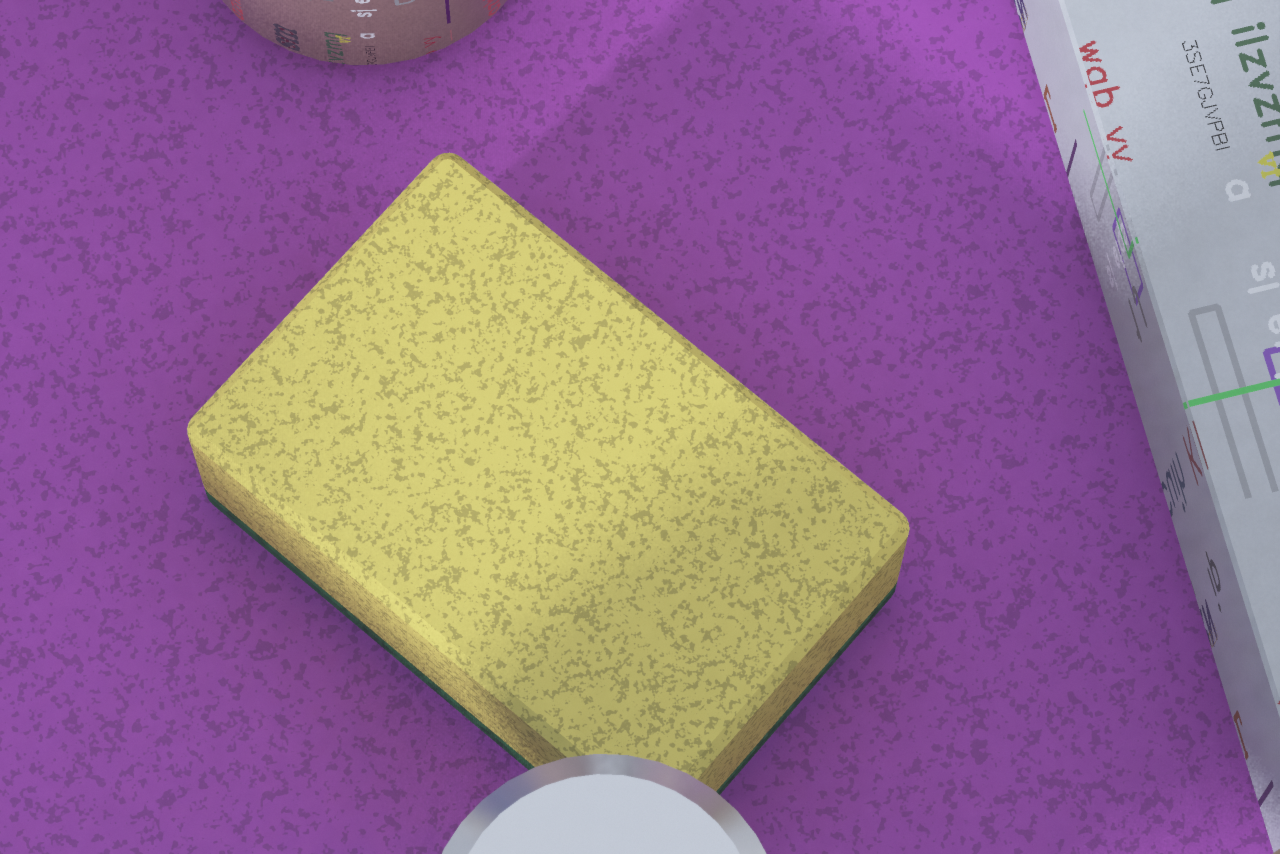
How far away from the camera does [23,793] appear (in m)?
0.762

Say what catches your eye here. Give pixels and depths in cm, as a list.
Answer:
- sponge [545,492]: 73.8 cm

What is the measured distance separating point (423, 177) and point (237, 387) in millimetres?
51

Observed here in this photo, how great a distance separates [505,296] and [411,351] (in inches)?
0.76

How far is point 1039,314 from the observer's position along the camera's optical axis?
0.790m

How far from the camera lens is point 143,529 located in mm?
777

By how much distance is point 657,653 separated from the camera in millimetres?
730

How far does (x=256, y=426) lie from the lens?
742 millimetres

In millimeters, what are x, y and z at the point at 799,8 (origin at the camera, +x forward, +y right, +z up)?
(809, 30, 79)

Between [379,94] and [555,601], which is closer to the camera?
[555,601]

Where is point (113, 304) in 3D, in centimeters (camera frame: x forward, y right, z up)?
(79.0, -9.7, 2.3)

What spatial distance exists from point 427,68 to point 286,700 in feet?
0.410

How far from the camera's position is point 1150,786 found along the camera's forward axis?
2.504ft

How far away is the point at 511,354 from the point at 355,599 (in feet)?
0.168

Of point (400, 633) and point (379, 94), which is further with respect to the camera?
point (379, 94)

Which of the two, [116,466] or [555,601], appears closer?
[555,601]

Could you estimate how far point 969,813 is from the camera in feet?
2.499

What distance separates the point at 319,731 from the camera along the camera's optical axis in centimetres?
76.5
